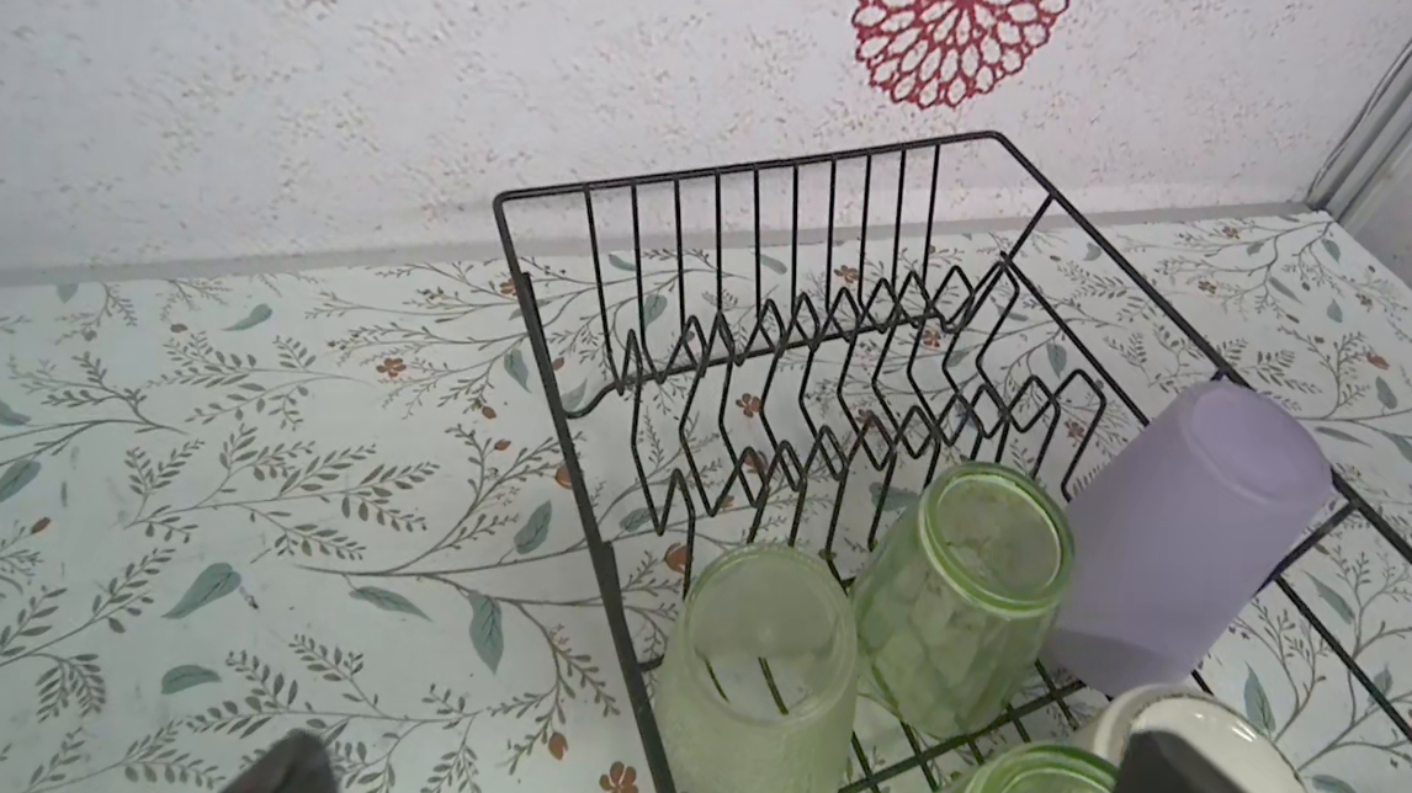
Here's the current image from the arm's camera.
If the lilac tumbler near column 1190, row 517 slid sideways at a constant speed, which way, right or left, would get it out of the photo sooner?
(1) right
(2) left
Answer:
1
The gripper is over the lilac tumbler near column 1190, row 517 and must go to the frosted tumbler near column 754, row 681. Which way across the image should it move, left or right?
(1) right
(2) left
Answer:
2
